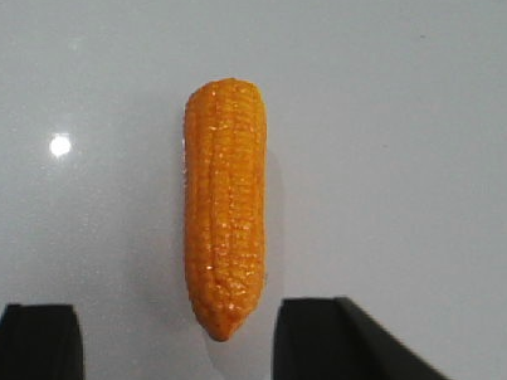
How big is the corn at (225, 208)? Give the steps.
Physical span: about 13.3 cm
Opposite edges: (225, 79), (225, 340)
Apparent span = 340 - 79 = 261 px
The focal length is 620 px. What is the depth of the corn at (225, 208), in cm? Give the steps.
Depth = focal length * physical span / apparent span = 620 * 13.3 / 261 = 31.6 cm
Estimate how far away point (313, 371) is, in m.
0.09
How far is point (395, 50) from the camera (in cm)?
38.4
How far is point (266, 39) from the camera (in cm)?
39.3
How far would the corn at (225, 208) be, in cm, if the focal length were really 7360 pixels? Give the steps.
Depth = focal length * physical span / apparent span = 7360 * 13.3 / 261 = 375.0 cm
